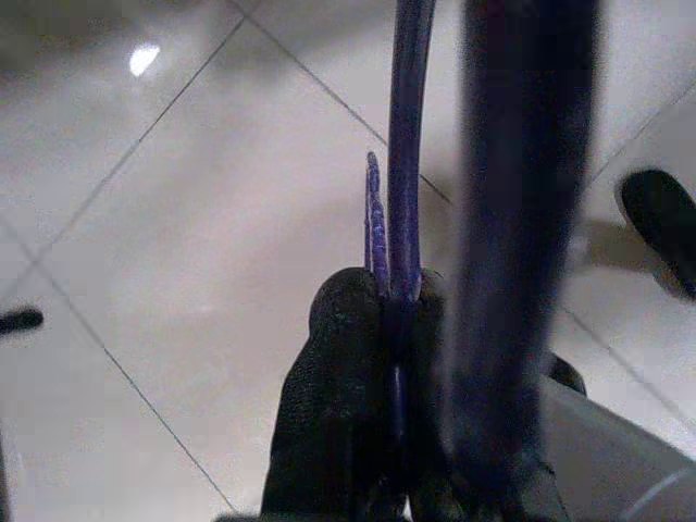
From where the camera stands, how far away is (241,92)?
0.72 metres

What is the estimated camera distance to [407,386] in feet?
0.22

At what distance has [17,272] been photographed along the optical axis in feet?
2.71

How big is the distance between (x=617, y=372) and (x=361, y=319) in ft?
2.12

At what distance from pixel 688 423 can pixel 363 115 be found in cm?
60.9

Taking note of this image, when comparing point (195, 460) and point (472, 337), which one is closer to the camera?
point (472, 337)

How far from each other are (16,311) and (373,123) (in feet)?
2.40

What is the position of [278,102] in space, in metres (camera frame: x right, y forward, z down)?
(-0.106, 0.700, -0.253)

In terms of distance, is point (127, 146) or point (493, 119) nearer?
point (493, 119)

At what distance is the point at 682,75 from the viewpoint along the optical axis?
56.8 centimetres

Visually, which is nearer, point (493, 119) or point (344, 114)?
point (493, 119)

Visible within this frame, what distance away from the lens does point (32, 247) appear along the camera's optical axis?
2.691 feet

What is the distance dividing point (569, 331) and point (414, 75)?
0.60 meters

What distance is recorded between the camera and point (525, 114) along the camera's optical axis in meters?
0.10

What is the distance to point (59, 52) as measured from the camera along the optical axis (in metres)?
0.85

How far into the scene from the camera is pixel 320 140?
2.234 feet

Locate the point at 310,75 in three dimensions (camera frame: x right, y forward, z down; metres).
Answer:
(-0.055, 0.689, -0.292)
